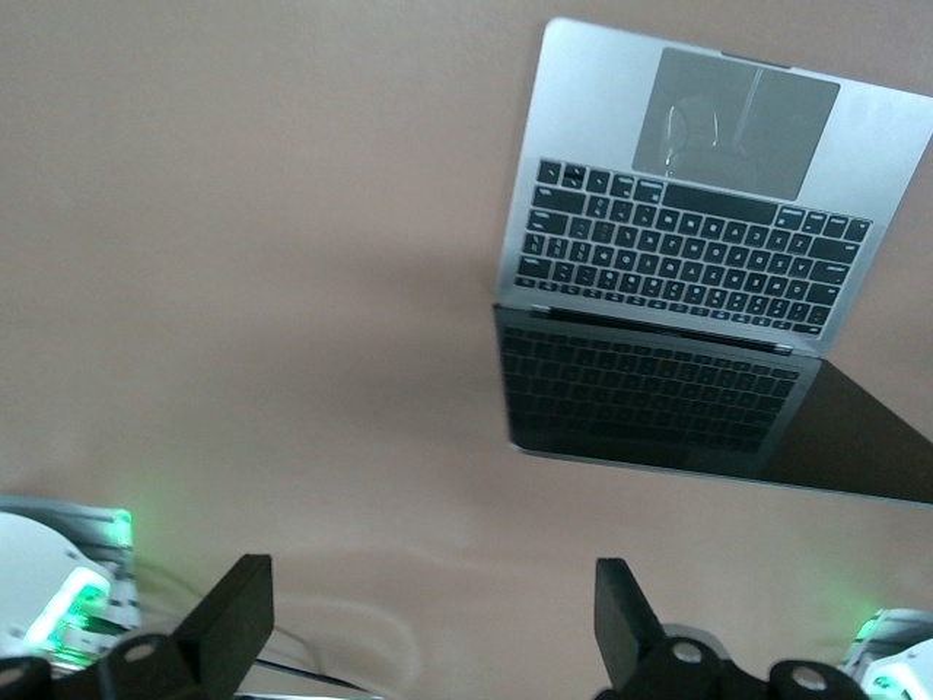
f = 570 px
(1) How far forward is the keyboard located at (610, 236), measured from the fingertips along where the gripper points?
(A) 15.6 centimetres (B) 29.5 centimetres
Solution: B
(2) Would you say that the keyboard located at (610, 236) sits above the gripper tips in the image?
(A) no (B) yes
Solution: B
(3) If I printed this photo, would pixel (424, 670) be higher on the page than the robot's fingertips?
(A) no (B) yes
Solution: A
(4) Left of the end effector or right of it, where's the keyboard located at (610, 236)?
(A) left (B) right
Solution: B
